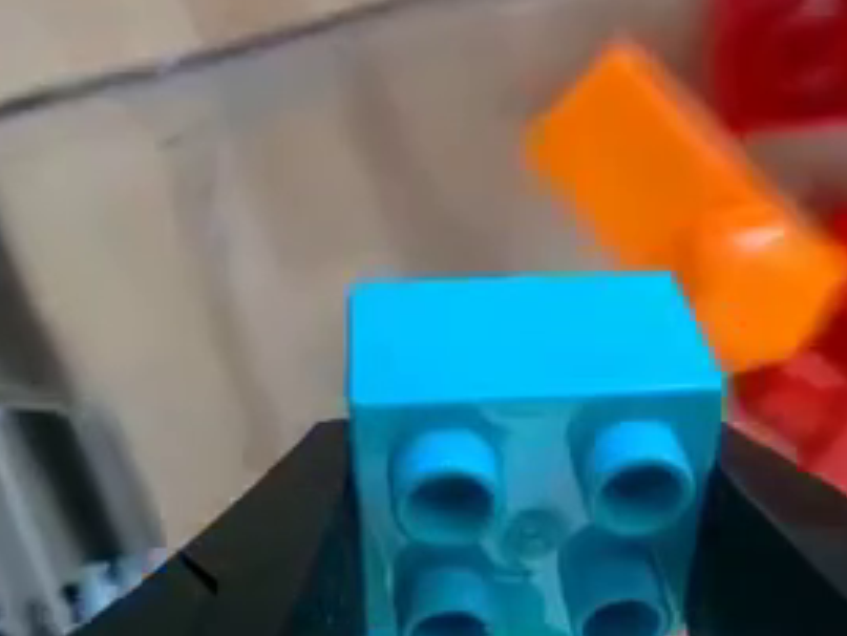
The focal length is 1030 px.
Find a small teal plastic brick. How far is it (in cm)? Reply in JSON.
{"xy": [530, 382], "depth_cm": 8.9}
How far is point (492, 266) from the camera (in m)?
0.253
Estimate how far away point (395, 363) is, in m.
0.093
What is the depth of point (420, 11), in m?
0.235
